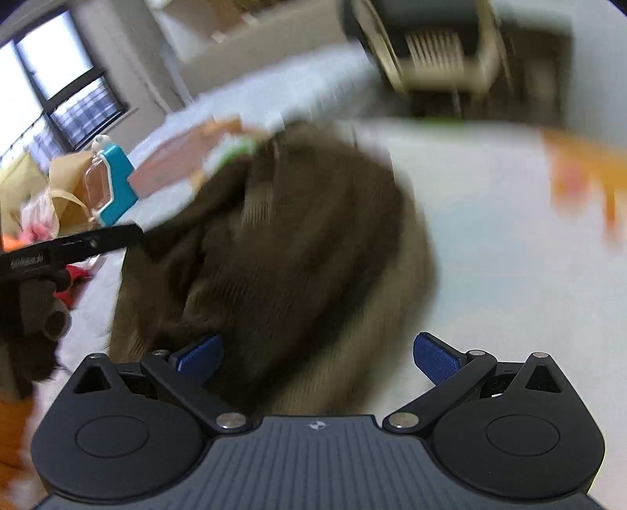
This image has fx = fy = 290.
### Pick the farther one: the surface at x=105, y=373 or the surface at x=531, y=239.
The surface at x=531, y=239

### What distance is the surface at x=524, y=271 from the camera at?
~185 millimeters

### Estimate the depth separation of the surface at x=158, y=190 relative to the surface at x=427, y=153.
~276 millimeters

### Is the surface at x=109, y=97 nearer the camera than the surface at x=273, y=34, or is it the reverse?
The surface at x=273, y=34

